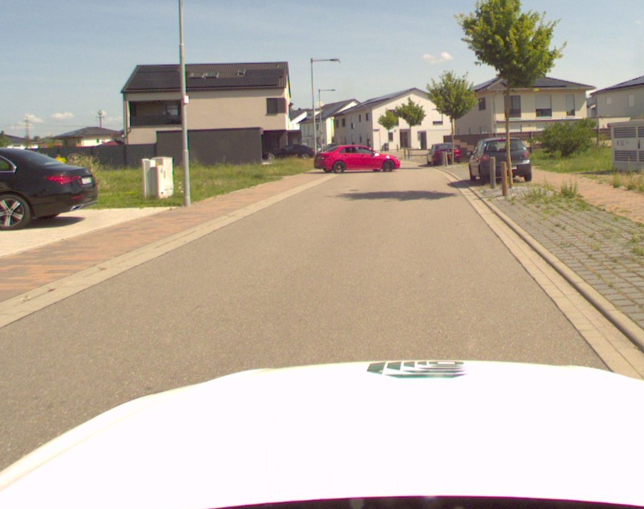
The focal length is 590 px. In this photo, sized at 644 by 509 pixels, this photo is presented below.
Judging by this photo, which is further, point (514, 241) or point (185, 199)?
point (185, 199)

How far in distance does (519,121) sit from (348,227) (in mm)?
46678

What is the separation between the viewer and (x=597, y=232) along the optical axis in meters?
8.38

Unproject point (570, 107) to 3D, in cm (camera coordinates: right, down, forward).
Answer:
(2360, -1353, 5268)

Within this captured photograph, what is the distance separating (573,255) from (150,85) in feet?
164

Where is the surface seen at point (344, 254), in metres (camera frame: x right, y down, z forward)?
(0.32, -0.01, 8.09)

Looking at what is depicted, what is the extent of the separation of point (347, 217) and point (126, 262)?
15.5 feet

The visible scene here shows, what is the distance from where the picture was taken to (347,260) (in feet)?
25.3

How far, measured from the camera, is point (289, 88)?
5911cm

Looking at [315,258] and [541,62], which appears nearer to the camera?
[315,258]

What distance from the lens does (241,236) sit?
32.2 feet

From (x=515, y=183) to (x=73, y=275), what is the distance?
41.8ft

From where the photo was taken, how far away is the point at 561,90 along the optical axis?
51778 mm

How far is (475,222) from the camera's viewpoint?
1055cm

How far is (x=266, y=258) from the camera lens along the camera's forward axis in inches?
316

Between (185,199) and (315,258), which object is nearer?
(315,258)

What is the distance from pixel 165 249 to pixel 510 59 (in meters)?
9.73

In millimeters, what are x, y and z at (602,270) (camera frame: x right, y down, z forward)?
(3052, 199, 6273)

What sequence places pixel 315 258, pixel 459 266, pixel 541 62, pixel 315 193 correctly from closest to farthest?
1. pixel 459 266
2. pixel 315 258
3. pixel 541 62
4. pixel 315 193

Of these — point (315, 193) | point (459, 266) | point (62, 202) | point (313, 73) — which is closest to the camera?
point (459, 266)

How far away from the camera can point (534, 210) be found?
11220mm

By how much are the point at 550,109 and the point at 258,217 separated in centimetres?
4787

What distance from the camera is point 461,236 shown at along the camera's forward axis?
29.9ft
